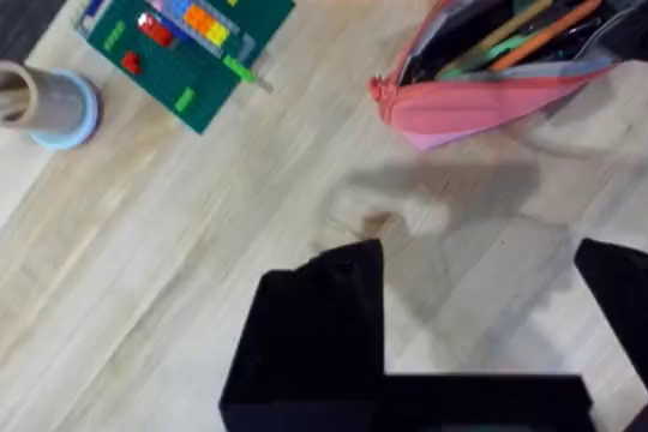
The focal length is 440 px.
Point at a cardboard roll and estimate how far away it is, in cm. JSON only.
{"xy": [42, 102], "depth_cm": 39.3}
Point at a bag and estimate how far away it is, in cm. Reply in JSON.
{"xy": [479, 102], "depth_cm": 33.8}
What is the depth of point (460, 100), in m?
0.337
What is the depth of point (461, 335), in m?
0.413
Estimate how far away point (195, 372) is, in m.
0.443
